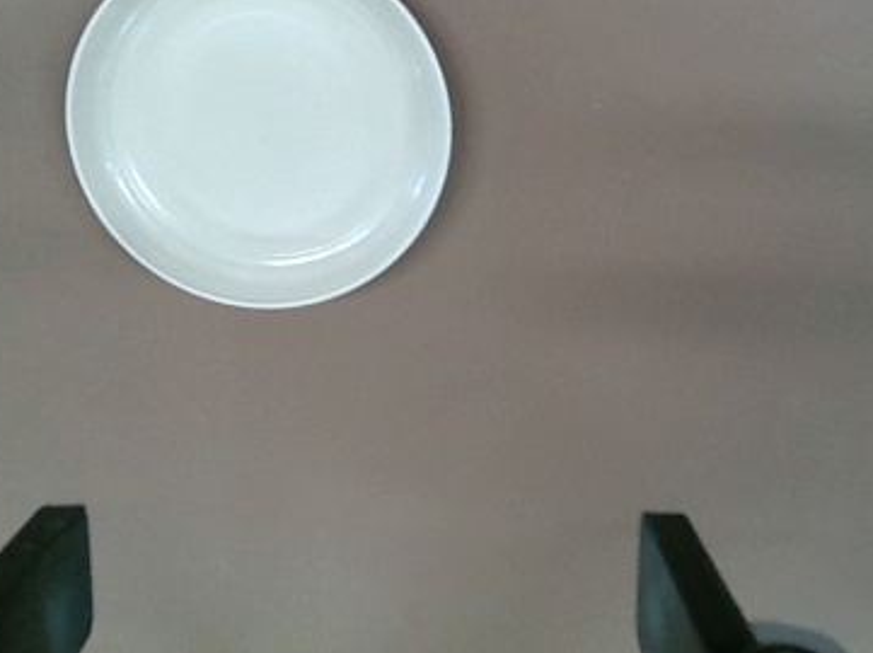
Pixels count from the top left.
(1) Determine the lateral and vertical displacement of the end effector required to align it with the beige plate at pixel (x=262, y=122) in the gripper frame.
Solution: 3.1 inches left, 2.3 inches up
(2) Along the gripper's pointing direction, how far is the fingertip plane from the beige plate at pixel (x=262, y=122)?
Solution: 13.8 inches
